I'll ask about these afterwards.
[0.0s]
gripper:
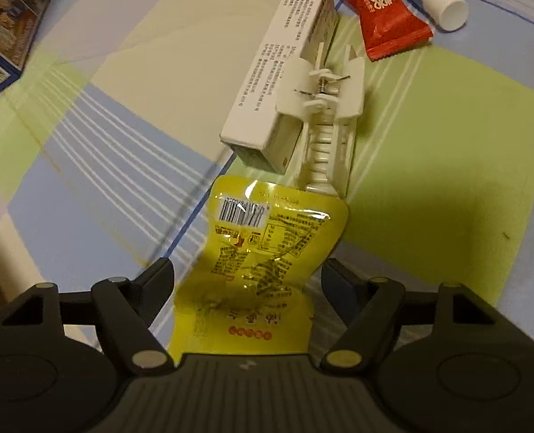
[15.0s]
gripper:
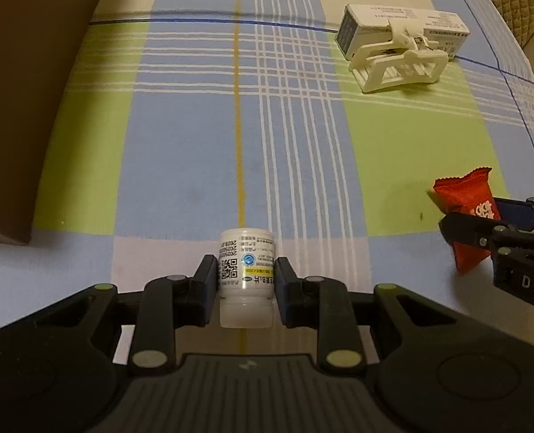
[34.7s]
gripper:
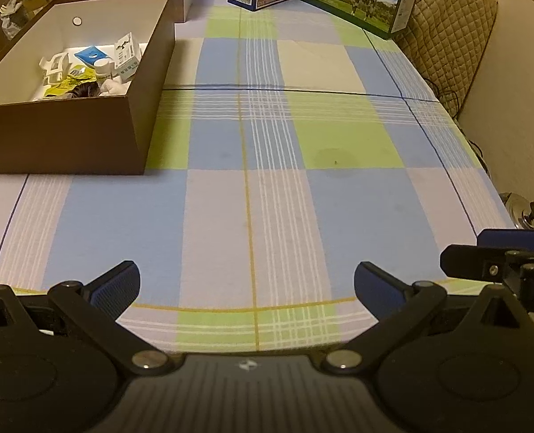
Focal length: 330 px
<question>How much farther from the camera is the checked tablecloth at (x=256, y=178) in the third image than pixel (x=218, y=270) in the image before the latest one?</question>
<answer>24.6 cm</answer>
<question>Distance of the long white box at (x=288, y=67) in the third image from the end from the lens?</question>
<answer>around 15.4 cm</answer>
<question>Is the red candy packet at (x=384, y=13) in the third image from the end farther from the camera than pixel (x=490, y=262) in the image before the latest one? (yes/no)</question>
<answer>no</answer>
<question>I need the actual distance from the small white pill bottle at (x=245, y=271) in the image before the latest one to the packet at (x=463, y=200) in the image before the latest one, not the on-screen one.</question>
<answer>around 14.6 cm</answer>
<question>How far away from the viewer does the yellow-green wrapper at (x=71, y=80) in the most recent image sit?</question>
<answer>around 43.4 cm</answer>
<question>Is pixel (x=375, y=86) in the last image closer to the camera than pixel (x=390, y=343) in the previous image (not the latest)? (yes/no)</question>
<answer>no</answer>
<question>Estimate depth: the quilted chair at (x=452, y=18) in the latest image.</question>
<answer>around 76.7 cm</answer>
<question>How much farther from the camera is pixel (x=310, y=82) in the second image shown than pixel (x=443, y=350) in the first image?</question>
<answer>16.0 cm</answer>
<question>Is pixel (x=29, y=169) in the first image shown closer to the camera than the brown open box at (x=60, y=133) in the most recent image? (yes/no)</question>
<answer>yes</answer>
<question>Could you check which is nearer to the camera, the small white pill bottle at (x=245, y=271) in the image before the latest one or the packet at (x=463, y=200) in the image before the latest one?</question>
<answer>the small white pill bottle</answer>
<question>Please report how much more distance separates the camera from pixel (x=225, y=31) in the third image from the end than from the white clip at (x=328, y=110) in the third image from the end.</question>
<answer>around 7.6 cm</answer>
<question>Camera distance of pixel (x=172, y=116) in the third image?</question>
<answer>around 44.4 cm</answer>
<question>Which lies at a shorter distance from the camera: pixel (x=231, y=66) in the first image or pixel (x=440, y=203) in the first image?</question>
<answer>pixel (x=440, y=203) in the first image</answer>
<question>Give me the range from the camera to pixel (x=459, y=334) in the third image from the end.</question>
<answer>around 6.6 cm</answer>
